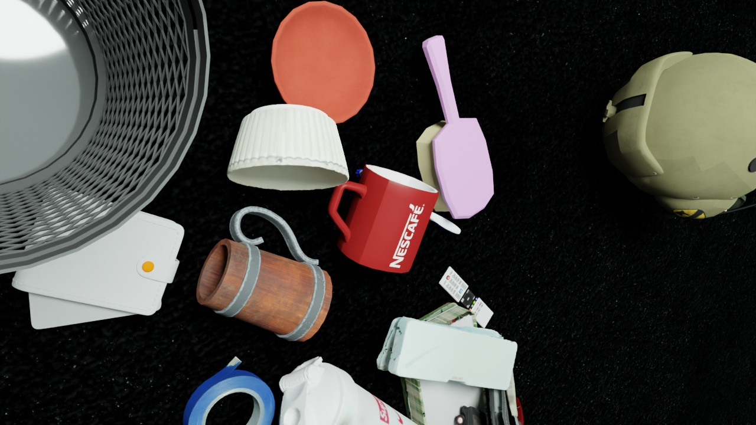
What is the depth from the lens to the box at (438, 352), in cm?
67.0
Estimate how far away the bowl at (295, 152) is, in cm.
52.3
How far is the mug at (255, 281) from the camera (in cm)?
54.8
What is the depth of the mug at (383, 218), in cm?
59.8
